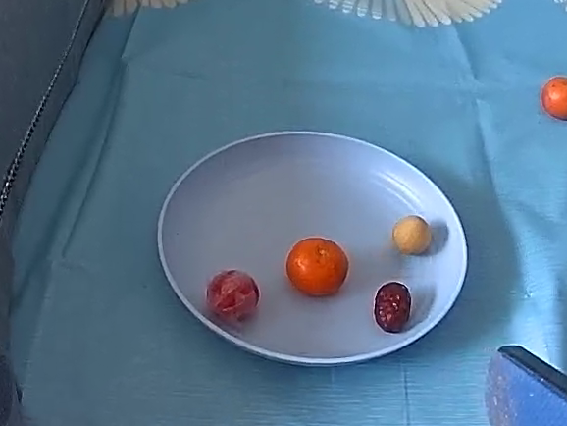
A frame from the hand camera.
1. To put the tan ball at (x=413, y=234) dead centre, is aiming the camera a bit more to the right the correct fix?
yes
2. Someone sees this photo directly on a screen. Which half, right or left, should they look at to find the tan ball at (x=413, y=234)?
right
